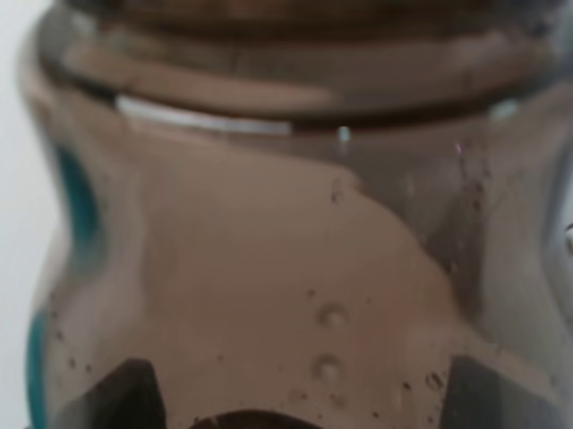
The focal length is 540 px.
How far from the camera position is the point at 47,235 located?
0.309 meters

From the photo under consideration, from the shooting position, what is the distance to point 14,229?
0.986ft

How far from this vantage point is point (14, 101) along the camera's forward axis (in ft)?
1.115

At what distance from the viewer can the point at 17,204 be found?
30.9cm

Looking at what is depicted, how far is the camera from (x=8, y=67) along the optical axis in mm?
347

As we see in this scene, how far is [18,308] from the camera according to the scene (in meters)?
0.281

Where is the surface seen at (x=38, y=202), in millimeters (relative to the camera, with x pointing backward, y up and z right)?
(-316, 8, -144)

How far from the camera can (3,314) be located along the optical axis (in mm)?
276

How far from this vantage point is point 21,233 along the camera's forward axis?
0.988 feet

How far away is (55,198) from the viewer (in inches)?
12.69

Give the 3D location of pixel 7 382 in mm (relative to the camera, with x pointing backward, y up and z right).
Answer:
(-262, -79, -134)
